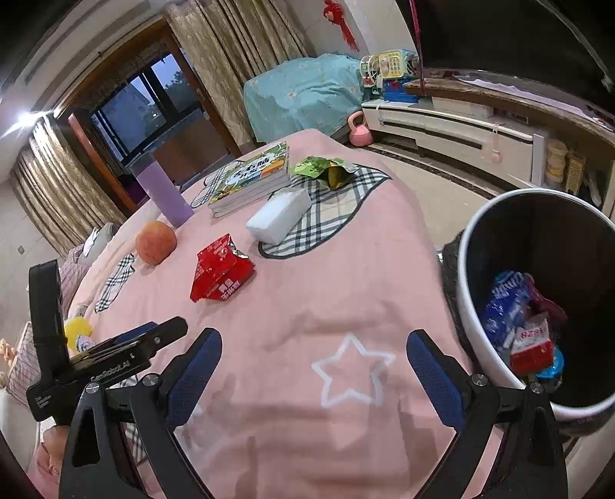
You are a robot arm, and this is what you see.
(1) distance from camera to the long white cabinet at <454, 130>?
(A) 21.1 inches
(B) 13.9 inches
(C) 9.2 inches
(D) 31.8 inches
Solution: D
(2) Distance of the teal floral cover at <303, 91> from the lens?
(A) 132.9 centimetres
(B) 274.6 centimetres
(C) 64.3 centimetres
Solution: A
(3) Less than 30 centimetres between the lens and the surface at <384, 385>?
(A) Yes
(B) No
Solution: A
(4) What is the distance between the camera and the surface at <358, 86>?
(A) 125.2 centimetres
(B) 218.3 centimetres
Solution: A
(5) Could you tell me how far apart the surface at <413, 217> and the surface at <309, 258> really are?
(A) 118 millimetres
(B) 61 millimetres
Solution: A
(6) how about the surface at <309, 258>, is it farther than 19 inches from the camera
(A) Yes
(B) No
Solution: B
